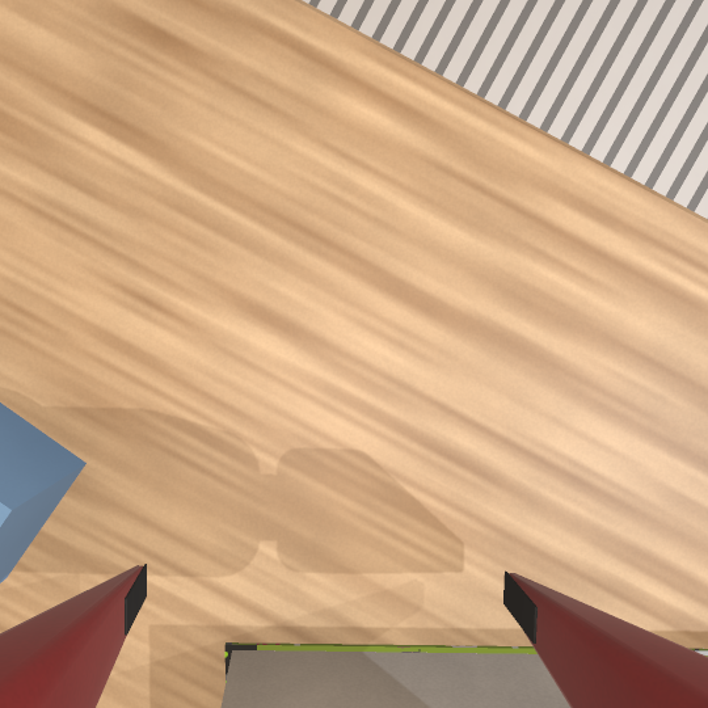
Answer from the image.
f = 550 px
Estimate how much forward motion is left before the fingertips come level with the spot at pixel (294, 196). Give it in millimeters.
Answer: around 15 mm
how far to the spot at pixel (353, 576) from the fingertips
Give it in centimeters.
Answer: around 1.6 cm
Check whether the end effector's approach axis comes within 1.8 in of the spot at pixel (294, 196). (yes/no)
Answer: no
